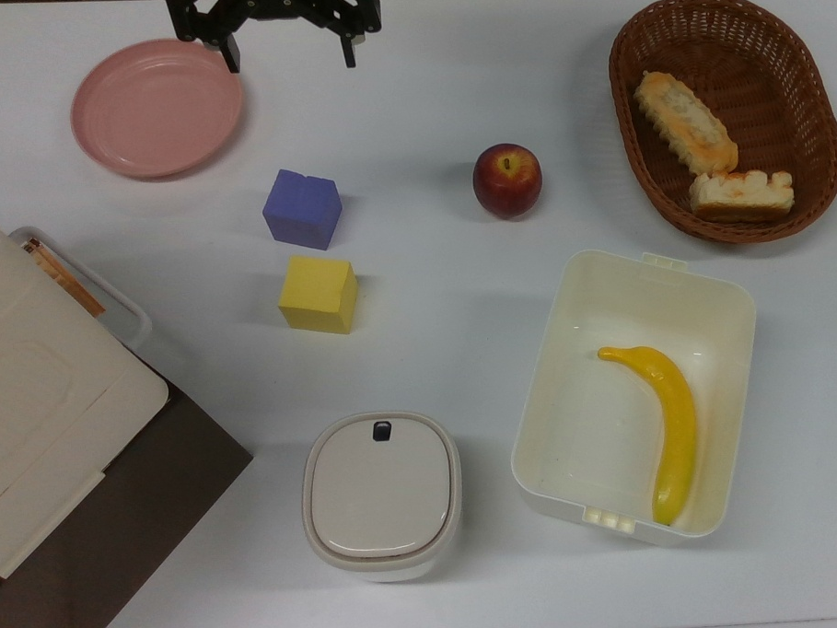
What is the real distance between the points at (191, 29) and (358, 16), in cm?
12.5
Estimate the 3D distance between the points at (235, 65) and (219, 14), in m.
0.055
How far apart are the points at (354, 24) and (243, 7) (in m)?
0.084
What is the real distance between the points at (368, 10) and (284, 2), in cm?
6.1
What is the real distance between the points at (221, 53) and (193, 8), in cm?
4.1
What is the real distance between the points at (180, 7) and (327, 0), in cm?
10.4
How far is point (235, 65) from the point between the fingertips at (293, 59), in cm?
4.6
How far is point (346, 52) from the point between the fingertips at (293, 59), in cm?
5.2
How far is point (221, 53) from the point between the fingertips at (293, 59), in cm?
5.6
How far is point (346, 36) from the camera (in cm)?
63.7
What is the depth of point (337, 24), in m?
0.625
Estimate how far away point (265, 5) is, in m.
0.600
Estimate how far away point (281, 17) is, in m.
0.613
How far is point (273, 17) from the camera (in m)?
0.613
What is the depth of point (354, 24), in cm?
63.5
